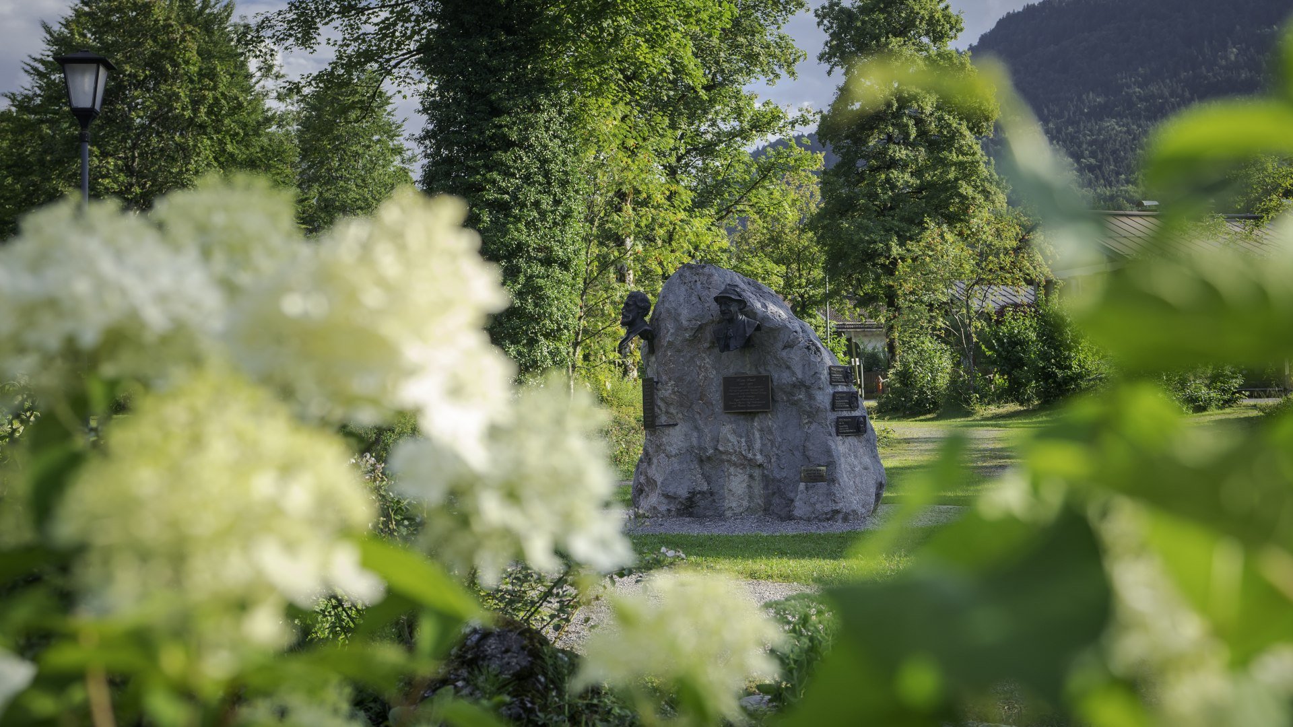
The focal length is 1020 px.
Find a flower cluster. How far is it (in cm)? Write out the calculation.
Position in the image: (216, 516)
Endpoints: (58, 513), (369, 519)
Apparent size = √((369 − 58)² + (519 − 513)²) = 311 px
Actual size ≈ 14.0 cm
Distance = focal length × actual size / apparent size = 1020 × 14.0 / 311 = 45.9 cm
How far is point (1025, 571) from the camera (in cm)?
44.6
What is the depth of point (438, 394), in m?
0.474
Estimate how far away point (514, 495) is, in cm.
48.7
